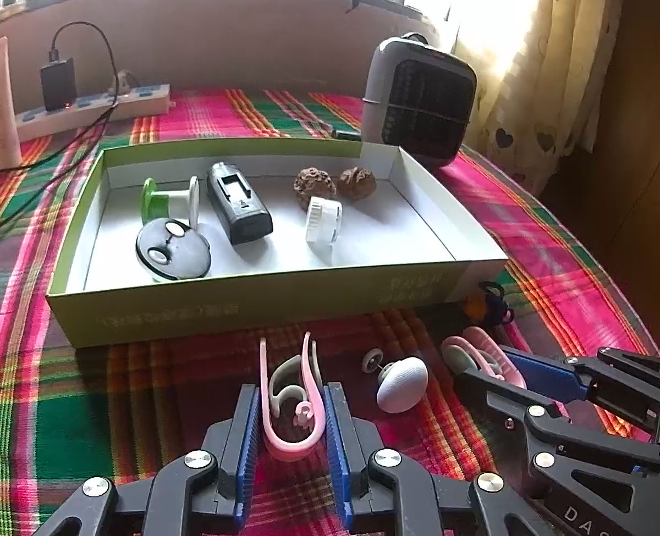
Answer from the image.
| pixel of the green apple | no green apple in this image |
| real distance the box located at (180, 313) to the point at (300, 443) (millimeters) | 68 |
